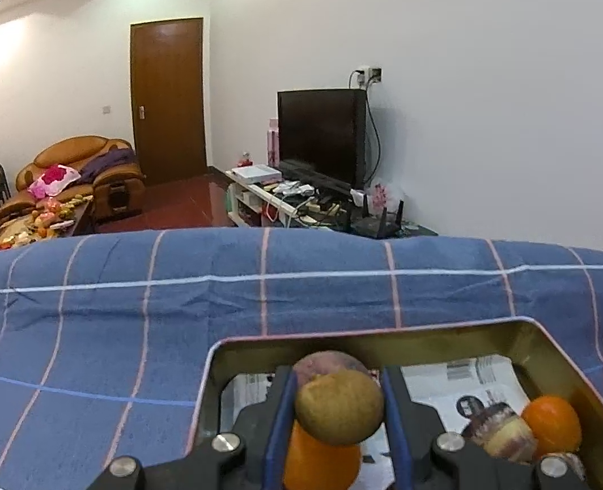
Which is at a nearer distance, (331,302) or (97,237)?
(331,302)

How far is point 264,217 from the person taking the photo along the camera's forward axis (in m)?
1.97

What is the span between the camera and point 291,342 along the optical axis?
0.18m

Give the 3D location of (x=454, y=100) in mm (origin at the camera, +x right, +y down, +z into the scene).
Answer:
(536, -544, 1101)

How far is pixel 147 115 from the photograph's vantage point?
3.71 metres

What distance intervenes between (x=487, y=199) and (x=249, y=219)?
1508 millimetres

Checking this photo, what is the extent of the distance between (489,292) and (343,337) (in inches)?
4.84

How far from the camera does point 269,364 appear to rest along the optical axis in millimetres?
192

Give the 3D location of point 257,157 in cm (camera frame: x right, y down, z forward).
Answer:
(-37.8, -74.3, 287.7)

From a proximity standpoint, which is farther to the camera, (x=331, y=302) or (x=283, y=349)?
(x=331, y=302)

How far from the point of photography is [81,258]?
0.866 ft

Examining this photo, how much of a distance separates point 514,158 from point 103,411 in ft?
3.85

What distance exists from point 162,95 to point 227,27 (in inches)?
46.33

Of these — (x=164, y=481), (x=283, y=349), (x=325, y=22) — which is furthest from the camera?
(x=325, y=22)

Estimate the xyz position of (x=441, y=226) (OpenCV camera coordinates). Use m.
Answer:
(0.542, -0.080, 1.283)

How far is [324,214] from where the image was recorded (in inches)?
56.21

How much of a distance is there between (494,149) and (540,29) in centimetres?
46.2

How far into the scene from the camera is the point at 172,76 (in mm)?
3688

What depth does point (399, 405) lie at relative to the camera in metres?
0.09

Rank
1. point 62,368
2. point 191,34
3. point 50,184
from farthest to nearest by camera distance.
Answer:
1. point 191,34
2. point 50,184
3. point 62,368

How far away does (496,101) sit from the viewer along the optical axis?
3.115ft

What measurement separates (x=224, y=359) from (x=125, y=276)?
125 millimetres
